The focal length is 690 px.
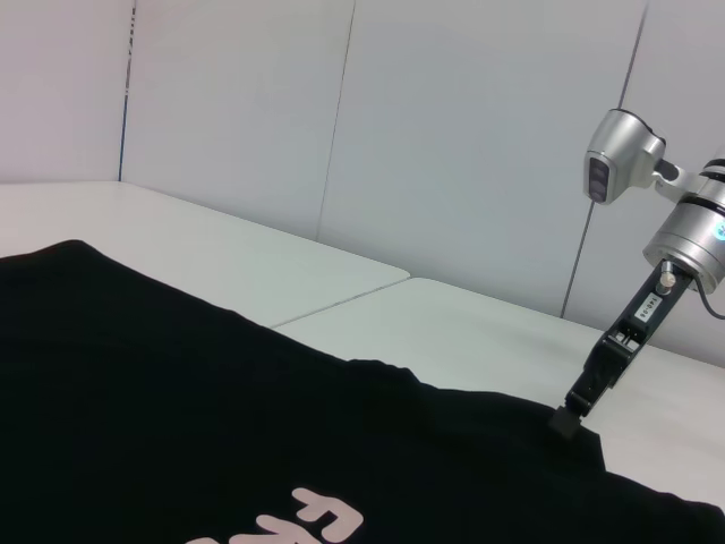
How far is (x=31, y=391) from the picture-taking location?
0.444 metres

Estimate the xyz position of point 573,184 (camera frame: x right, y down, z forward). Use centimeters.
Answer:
(23.7, -9.9, 75.2)

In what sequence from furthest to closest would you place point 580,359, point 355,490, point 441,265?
point 441,265, point 580,359, point 355,490

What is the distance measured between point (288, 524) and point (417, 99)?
0.589 m

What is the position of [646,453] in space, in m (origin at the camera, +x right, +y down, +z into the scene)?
(0.211, 0.129, 0.504)

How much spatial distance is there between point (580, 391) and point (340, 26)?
571 mm

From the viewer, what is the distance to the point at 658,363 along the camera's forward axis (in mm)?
696

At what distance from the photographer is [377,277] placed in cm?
82.0

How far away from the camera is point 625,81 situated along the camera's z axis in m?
0.712

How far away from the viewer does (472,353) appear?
63.9 cm

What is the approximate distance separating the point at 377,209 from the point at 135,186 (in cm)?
41.0

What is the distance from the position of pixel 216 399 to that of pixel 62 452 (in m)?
0.105

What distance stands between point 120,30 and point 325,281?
0.515 meters

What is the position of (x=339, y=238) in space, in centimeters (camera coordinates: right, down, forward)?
(-2.1, -4.9, 91.2)

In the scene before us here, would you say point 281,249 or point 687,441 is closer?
point 687,441

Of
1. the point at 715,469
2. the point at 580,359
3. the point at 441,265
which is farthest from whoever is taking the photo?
the point at 441,265

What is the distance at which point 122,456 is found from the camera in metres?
0.393

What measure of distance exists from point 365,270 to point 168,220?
0.274 meters

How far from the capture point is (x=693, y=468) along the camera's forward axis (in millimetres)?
495

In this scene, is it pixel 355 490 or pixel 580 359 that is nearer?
pixel 355 490

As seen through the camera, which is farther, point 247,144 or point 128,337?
point 247,144

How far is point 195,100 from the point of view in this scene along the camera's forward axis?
98.0cm

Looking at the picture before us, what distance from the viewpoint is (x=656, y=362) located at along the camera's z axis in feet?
2.294
